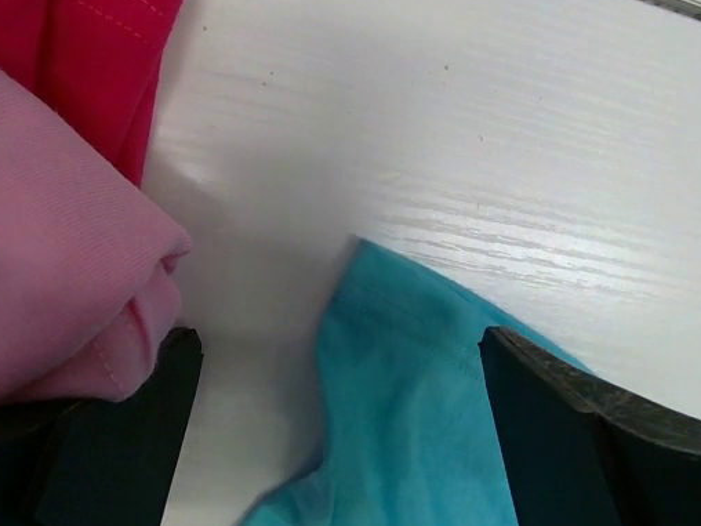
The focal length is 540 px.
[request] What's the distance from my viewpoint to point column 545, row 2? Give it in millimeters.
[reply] 155 mm
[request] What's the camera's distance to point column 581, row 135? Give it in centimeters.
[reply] 16.4 cm
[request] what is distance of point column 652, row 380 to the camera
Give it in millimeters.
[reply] 185 mm
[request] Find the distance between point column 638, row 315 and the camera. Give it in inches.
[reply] 7.1 in
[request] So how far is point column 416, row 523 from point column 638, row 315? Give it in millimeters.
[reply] 103 mm
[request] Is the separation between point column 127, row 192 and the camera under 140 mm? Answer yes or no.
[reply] Yes
